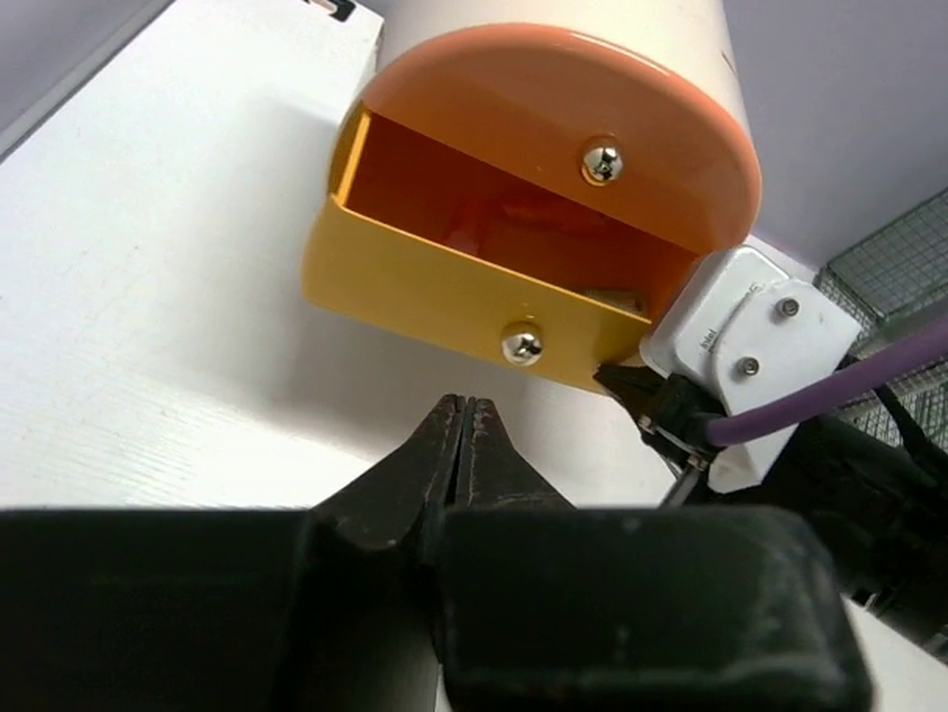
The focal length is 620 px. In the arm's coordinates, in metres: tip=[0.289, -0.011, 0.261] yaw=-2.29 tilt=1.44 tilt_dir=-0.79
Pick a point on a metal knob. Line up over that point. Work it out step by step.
Metal knob: pixel (523, 337)
Where the gripper would land: (284, 576)
Offset right in the image ≈ 0.073 m
Offset up in the image ≈ 0.094 m
Image right, in the arm's axes = (cos(yaw), sin(yaw)) = (cos(-2.29), sin(-2.29)) = (-0.659, -0.752)
Image up, in the arm's axes = (-sin(yaw), cos(yaw)) = (0.752, -0.659)
Move = offset right × image right + offset up × image up = 0.073 × (-0.659, -0.752) + 0.094 × (0.752, -0.659) = (0.023, -0.117) m
New position = tip + move = (0.289, -0.011) + (0.023, -0.117) = (0.312, -0.128) m
Length of the move = √(0.023² + (-0.117)²) = 0.119 m
Lined up to begin with (within 0.02 m)? 0.119 ≥ 0.02, so no
